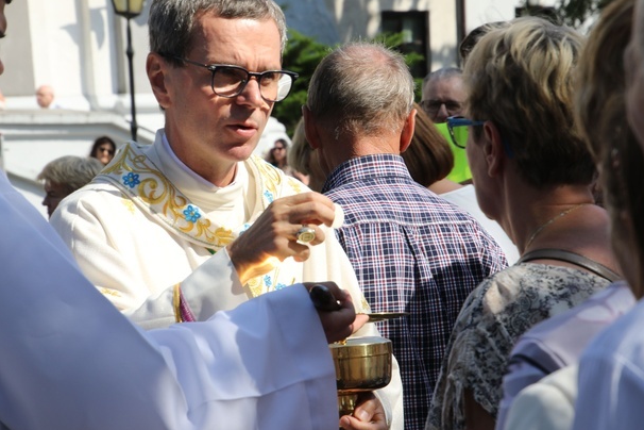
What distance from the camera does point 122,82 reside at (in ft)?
49.3

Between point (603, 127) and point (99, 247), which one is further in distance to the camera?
point (99, 247)

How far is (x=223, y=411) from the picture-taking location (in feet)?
7.23

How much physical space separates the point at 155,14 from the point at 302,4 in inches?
686

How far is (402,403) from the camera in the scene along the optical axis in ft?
10.1

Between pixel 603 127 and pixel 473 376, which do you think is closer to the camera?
pixel 603 127

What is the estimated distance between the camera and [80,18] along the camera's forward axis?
14.8 metres

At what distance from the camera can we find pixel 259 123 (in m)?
3.14

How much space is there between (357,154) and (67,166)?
156 inches

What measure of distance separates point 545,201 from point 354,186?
4.42 ft

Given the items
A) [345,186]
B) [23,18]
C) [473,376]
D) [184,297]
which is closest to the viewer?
[473,376]

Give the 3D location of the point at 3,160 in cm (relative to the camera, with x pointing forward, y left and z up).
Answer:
(1321, 374, 64)

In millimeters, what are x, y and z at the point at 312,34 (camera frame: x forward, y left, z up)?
(19781, 160, 3194)

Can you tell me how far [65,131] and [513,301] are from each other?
40.7 ft

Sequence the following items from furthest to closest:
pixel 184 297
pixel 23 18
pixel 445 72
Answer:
pixel 23 18 → pixel 445 72 → pixel 184 297

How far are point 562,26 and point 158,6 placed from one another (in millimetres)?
1283

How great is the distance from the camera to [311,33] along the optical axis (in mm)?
19797

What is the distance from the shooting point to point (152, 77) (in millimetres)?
3221

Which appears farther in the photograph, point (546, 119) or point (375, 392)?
point (375, 392)

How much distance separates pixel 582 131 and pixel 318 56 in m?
15.0

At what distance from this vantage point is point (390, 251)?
339 cm

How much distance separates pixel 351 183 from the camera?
3.58 metres

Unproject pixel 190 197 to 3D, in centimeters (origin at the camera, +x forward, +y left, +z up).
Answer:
(312, 37, 5)
